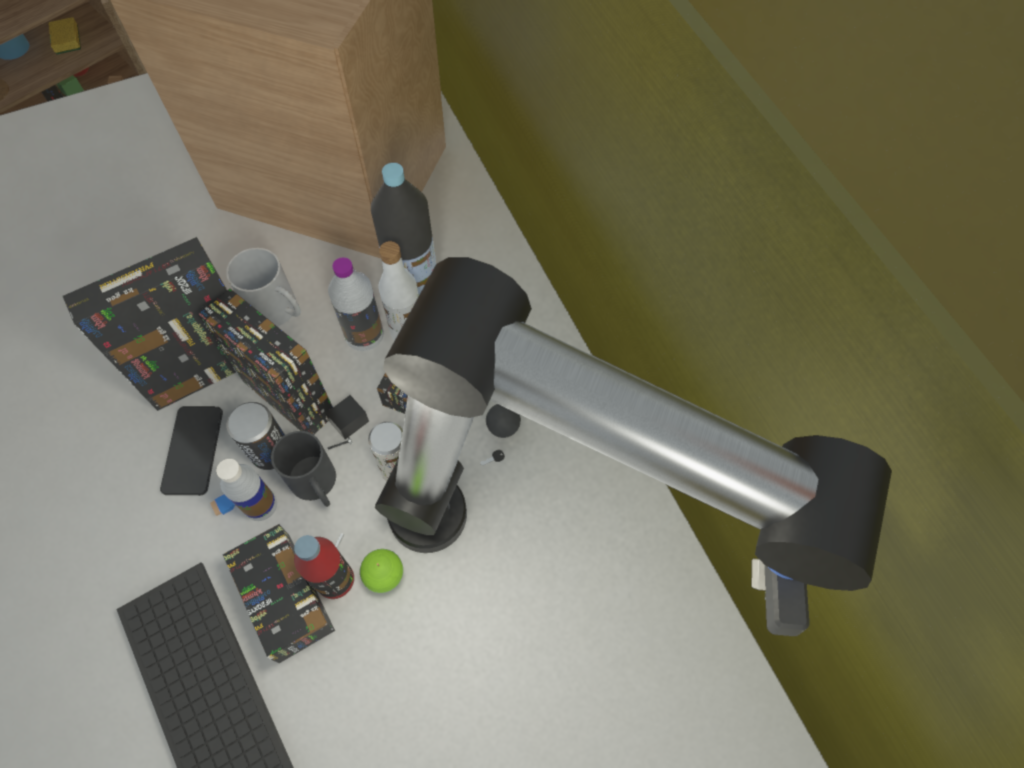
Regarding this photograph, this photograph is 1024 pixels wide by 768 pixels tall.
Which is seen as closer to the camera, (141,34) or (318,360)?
(141,34)

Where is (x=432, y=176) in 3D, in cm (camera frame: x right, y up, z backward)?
(-15.5, 40.5, -150.5)

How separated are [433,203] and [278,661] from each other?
2.795ft

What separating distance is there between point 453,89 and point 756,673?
1441 millimetres

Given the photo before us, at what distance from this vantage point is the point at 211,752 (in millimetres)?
1031

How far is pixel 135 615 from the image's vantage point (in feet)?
3.636

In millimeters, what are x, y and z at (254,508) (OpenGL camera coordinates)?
(-381, -184, -1140)

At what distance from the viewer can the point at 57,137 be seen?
154.5cm

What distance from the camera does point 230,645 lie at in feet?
3.587

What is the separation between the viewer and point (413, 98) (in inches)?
51.28

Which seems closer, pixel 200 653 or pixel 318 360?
pixel 200 653

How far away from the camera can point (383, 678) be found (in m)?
1.088

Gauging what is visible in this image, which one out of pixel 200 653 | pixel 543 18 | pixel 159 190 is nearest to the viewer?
pixel 200 653

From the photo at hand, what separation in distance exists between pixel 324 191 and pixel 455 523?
1.954ft

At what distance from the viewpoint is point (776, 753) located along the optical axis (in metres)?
1.048

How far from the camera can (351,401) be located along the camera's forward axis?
1.240 m

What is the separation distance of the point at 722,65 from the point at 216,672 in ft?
3.322
